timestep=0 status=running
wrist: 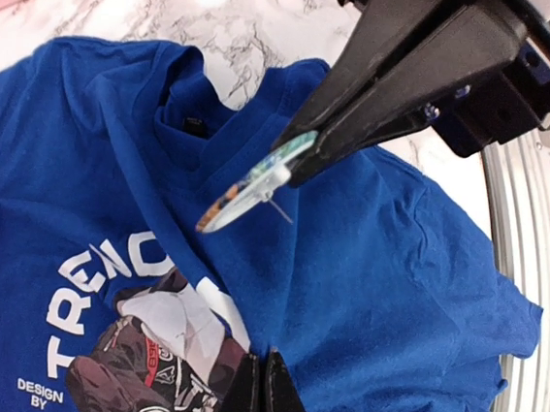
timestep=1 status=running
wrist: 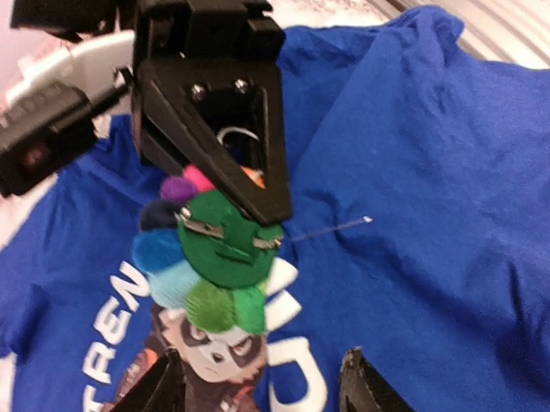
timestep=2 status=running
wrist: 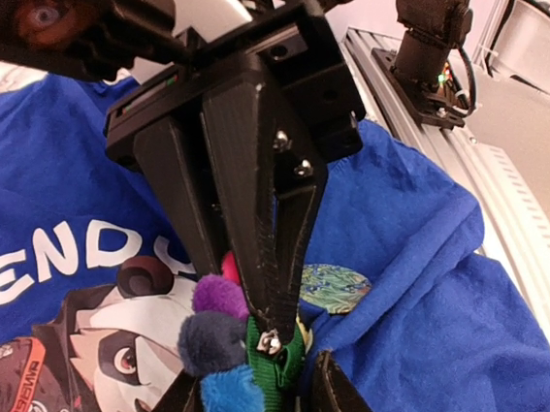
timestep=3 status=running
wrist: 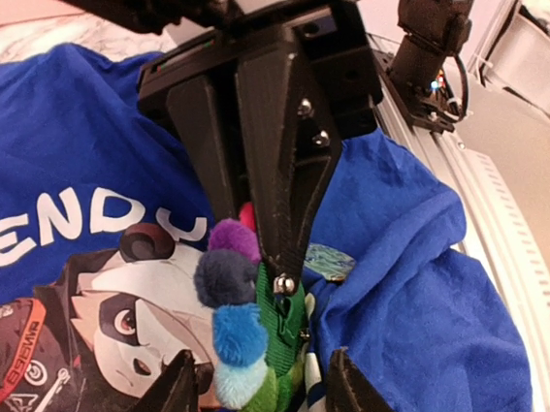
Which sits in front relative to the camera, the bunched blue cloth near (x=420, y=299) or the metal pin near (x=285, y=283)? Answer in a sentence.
Of the two, the bunched blue cloth near (x=420, y=299) and the metal pin near (x=285, y=283), the one nearest the camera is the metal pin.
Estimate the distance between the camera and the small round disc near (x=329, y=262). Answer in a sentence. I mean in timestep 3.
The distance between the lens and the small round disc near (x=329, y=262) is 14.5 centimetres.
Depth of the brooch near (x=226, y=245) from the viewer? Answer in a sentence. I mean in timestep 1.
Seen from the camera, the brooch near (x=226, y=245) lies at a depth of 11.3 centimetres.
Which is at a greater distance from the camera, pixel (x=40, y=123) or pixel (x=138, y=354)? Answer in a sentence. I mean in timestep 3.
Ranking pixel (x=40, y=123) and pixel (x=138, y=354) by depth, the farther comes out as pixel (x=40, y=123).
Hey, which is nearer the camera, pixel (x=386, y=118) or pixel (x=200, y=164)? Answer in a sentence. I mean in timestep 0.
Of pixel (x=386, y=118) and pixel (x=200, y=164), nearest the camera position is pixel (x=386, y=118).
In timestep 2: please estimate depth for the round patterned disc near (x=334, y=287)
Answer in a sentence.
The distance from the camera to the round patterned disc near (x=334, y=287) comes out to 14.9 centimetres.
